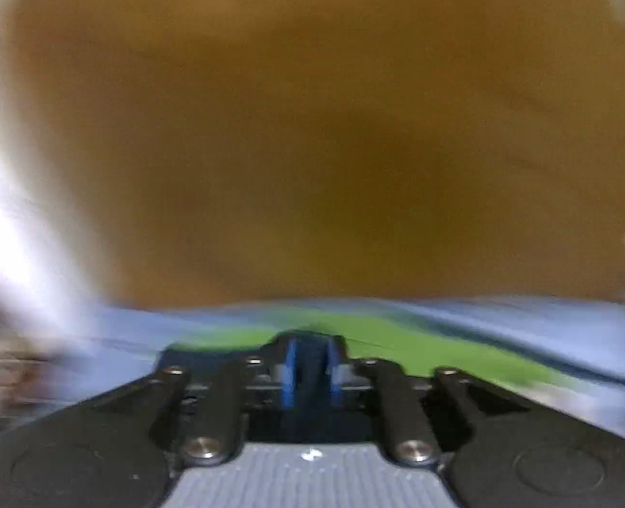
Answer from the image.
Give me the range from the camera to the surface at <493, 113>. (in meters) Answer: Approximately 0.259 meters.
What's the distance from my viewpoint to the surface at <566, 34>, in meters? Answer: Approximately 0.200 meters.
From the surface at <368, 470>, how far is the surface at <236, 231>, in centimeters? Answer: Approximately 37.6 centimeters.
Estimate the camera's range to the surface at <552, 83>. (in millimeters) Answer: Approximately 226 millimeters.
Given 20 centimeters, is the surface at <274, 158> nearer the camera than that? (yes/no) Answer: No.
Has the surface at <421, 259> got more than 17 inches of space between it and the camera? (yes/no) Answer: No.
